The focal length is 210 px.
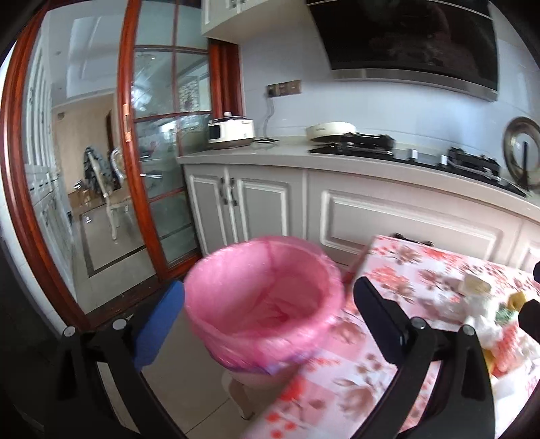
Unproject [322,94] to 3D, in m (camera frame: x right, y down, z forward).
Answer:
(0.302, -0.730, 0.998)

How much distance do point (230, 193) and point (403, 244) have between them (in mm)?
718

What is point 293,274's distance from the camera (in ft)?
1.320

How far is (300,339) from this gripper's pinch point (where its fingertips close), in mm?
143

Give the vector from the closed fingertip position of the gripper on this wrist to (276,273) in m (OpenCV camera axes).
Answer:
(0.015, 0.072, 0.299)

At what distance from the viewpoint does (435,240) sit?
455mm

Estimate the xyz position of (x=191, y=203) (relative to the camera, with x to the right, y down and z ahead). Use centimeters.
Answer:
(-46.4, -11.0, 117.9)

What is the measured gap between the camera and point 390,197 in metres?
0.506

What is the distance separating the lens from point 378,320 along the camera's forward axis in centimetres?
7.9

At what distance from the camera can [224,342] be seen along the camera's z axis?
21.6 centimetres

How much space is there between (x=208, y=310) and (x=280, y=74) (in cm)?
134.3

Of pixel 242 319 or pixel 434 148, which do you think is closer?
pixel 242 319

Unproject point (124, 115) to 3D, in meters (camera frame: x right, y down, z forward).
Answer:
(-0.781, -0.575, 0.807)

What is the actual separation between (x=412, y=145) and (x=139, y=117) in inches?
59.11

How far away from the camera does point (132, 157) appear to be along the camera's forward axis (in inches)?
36.22

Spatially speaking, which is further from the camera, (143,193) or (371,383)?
(143,193)

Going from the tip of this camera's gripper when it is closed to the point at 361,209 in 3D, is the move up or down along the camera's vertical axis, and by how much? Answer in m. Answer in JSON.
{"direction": "up", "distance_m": 0.074}

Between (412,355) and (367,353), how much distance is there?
257mm

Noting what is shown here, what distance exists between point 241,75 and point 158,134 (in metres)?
0.748

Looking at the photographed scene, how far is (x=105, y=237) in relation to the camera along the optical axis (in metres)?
2.000

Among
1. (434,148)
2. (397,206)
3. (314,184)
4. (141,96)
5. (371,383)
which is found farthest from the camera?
(141,96)

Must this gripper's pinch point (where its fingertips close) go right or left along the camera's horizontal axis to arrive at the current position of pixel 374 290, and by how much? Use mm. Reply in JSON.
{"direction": "right", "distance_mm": 53}

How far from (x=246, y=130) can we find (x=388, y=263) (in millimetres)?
1039

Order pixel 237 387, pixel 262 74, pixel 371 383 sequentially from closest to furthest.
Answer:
1. pixel 371 383
2. pixel 237 387
3. pixel 262 74

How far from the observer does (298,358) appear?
243mm

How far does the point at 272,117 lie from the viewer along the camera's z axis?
49.46 inches

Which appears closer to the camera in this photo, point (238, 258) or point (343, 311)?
point (343, 311)
